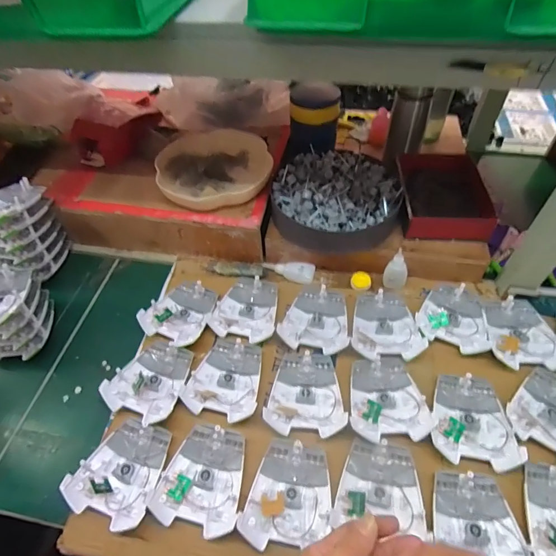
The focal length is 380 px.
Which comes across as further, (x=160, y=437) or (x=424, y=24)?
(x=160, y=437)

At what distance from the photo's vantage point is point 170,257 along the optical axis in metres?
0.67

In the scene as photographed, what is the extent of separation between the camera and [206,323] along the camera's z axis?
1.844 feet

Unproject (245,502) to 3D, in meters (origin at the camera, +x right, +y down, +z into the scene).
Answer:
(-0.036, 0.249, 0.420)

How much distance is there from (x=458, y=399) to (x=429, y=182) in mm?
361

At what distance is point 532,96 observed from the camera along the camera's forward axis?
38.38 inches

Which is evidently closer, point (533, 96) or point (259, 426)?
point (259, 426)

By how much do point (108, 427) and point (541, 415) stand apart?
54.9cm

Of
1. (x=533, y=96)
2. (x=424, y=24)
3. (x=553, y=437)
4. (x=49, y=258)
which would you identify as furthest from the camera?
(x=533, y=96)

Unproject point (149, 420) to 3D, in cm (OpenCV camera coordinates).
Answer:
(-16.1, 17.8, 47.2)

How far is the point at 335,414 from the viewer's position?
0.47 meters

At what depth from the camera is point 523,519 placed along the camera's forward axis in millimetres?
404

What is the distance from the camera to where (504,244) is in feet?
2.14

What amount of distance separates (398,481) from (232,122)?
709mm

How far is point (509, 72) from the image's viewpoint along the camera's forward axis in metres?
0.39

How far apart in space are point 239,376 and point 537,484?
0.37m

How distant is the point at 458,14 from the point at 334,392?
42.4 cm

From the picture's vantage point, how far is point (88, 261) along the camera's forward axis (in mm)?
679

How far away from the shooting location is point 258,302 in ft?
1.95

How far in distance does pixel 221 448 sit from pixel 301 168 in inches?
17.77

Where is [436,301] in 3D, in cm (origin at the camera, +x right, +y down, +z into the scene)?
(24.1, 3.5, 57.5)

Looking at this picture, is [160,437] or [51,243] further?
[51,243]

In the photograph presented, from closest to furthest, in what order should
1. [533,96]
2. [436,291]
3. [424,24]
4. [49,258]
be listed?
1. [424,24]
2. [436,291]
3. [49,258]
4. [533,96]
